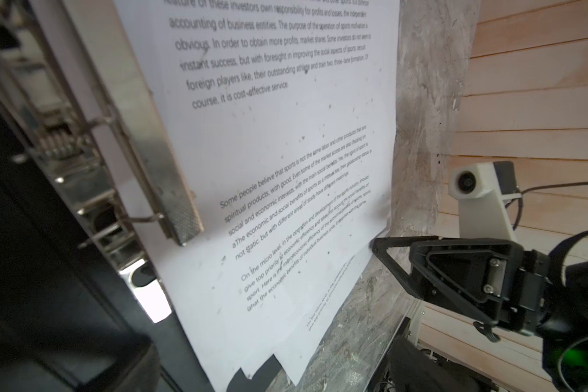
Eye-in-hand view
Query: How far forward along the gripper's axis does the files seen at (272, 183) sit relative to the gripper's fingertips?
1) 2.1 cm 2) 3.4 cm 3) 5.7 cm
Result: 3
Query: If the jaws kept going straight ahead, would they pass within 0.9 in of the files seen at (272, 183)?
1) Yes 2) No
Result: 2
